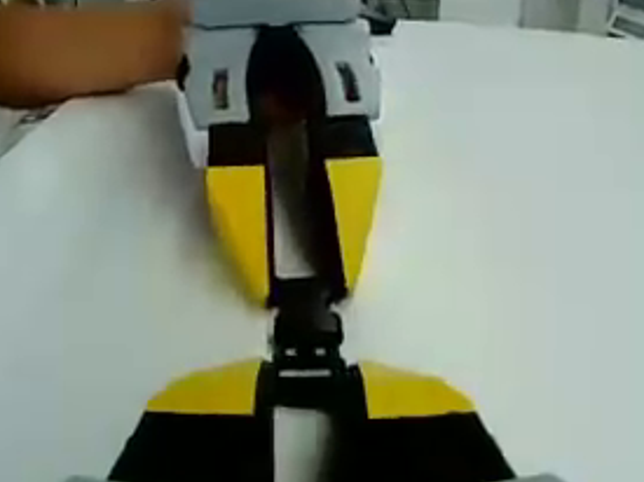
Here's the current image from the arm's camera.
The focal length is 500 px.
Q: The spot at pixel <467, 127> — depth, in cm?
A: 30.5 centimeters.
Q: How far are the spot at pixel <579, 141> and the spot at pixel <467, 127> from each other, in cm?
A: 7.8 centimeters.
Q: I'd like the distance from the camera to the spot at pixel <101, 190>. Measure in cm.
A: 22.8 centimeters.
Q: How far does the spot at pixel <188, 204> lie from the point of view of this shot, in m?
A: 0.221 meters.
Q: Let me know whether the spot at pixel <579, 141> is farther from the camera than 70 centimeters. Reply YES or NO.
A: NO.
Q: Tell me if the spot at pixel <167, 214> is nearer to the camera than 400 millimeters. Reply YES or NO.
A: YES.
